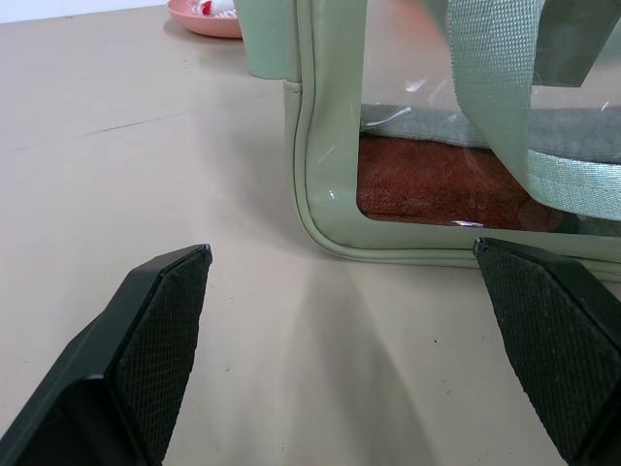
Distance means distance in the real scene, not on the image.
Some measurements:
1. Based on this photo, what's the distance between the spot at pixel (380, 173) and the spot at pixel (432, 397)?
3.9 in.
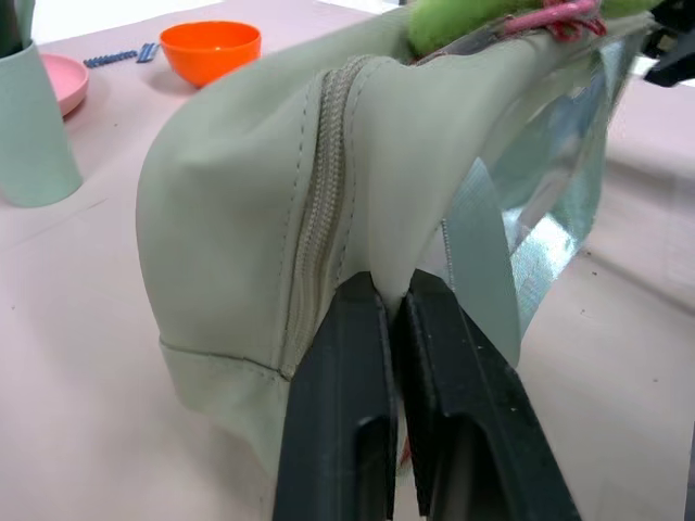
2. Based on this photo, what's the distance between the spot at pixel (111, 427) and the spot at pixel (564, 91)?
9.2 in.
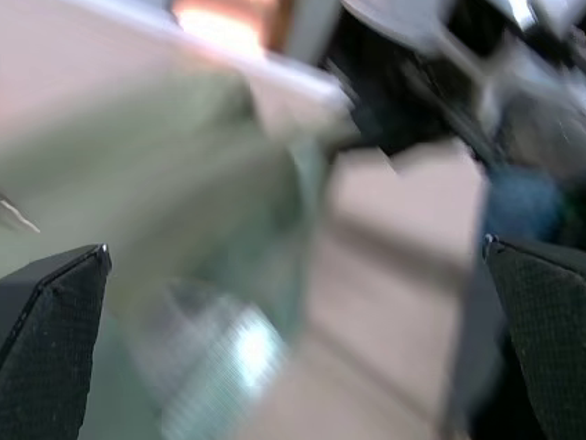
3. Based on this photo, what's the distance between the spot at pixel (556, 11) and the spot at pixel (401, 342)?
8.4 in.
